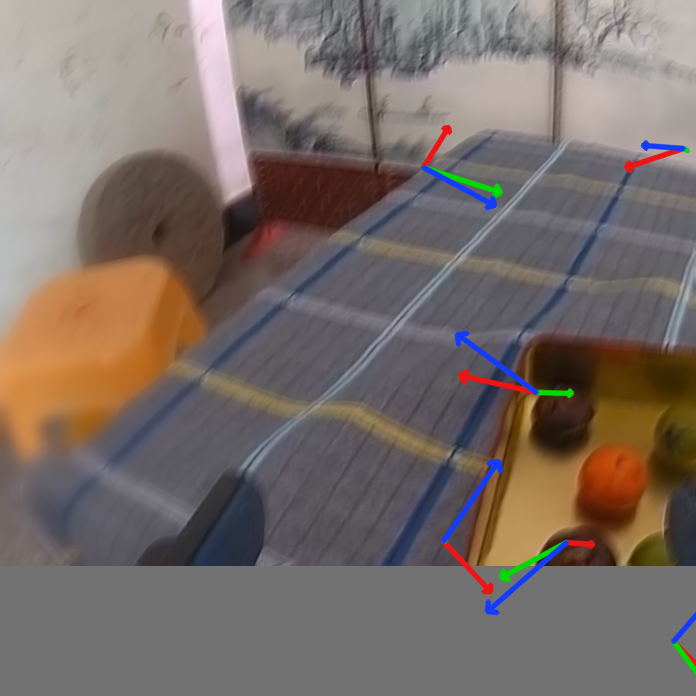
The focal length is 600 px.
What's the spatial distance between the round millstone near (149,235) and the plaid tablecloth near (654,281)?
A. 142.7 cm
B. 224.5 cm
A
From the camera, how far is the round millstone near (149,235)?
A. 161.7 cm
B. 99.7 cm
A
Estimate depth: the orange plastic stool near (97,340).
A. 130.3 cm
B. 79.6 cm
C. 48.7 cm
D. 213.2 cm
B
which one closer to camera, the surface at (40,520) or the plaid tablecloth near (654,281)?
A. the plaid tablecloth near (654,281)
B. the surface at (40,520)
B
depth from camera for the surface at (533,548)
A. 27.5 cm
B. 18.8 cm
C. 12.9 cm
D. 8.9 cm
A
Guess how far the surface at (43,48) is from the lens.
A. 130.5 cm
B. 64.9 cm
A
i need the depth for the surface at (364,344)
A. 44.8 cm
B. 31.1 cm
A
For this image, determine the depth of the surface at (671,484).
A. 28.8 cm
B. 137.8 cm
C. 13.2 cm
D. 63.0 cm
A
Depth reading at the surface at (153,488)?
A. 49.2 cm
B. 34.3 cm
B
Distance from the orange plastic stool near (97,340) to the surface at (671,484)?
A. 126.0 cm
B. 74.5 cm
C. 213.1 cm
B
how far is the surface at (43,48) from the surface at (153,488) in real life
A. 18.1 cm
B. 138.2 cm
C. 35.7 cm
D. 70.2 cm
B
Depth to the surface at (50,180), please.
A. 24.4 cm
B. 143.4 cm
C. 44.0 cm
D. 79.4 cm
B
